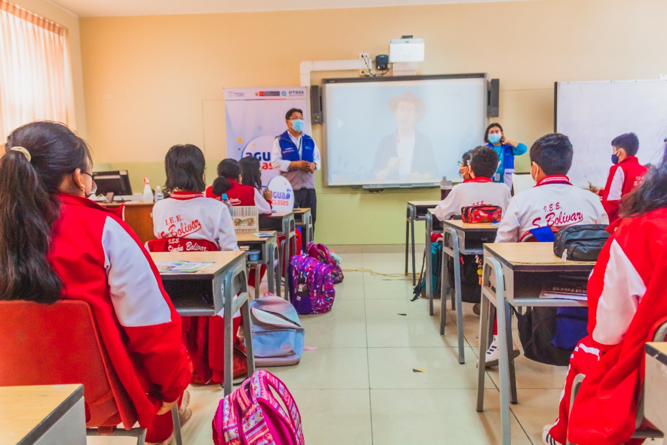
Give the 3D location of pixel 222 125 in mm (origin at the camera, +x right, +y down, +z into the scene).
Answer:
(-1387, -1214, 5730)

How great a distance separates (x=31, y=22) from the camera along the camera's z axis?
4.89m

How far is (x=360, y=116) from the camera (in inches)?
220

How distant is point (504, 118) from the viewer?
559cm

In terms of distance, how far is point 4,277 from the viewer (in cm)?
93

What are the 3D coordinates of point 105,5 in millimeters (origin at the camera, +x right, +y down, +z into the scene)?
(-2663, -2532, 5344)

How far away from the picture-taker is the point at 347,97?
18.3ft

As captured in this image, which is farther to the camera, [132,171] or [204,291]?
[132,171]

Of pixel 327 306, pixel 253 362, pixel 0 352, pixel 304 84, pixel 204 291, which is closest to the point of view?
pixel 0 352

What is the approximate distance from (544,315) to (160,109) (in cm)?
533

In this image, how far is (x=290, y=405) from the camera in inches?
54.7

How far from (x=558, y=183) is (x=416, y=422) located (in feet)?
3.99

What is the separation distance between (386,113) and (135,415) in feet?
16.4

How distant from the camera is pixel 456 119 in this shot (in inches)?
218

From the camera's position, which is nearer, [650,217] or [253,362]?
[650,217]

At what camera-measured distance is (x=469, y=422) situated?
5.91 ft

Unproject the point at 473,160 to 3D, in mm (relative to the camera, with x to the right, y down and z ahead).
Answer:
(901, -396, 2947)

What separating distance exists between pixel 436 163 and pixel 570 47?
207 cm

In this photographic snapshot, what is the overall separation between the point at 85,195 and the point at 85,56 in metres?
5.59

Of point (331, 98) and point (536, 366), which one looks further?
point (331, 98)

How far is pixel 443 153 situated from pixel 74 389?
5381 mm

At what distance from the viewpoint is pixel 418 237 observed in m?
5.70

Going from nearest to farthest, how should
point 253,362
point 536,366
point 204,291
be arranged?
point 204,291 → point 253,362 → point 536,366
